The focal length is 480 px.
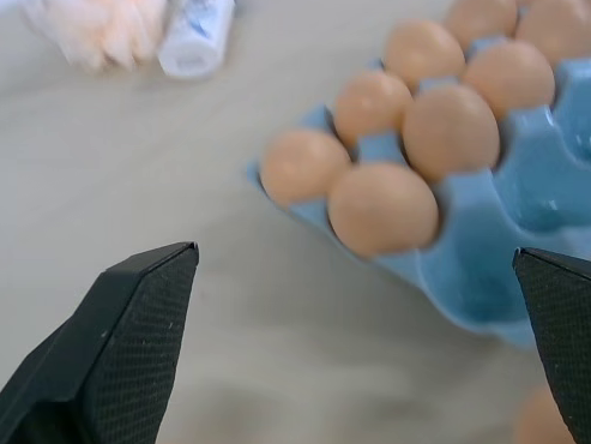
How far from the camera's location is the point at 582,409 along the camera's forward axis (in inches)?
2.91

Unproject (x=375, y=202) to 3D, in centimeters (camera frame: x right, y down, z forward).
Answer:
(2.9, -0.7, 17.2)

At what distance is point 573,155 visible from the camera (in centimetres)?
19.5

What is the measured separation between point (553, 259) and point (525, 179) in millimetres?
114

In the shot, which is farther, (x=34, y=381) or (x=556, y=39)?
(x=556, y=39)

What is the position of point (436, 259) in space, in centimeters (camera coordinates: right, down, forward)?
(5.1, 1.4, 16.7)

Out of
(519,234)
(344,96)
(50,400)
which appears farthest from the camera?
(344,96)

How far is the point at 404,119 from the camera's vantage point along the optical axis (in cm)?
20.6

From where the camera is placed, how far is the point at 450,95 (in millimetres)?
192

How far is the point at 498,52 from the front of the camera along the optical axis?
21.4 centimetres

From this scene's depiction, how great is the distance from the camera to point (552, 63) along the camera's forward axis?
8.99 inches

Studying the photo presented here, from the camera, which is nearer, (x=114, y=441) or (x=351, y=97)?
(x=114, y=441)

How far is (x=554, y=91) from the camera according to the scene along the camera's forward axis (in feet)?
0.70

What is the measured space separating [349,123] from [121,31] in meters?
0.24

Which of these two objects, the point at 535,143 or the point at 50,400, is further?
the point at 535,143

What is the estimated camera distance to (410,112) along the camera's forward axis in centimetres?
20.1

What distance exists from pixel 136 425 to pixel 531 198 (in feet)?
0.57

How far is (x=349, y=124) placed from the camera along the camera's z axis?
0.22 meters

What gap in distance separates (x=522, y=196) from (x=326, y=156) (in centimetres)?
8.2

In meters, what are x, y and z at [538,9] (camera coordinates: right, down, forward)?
(0.127, -0.111, 0.239)

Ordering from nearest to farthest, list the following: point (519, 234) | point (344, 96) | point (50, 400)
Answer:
point (50, 400) → point (519, 234) → point (344, 96)

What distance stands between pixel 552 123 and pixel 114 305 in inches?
7.53

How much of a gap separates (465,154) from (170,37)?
0.27 metres
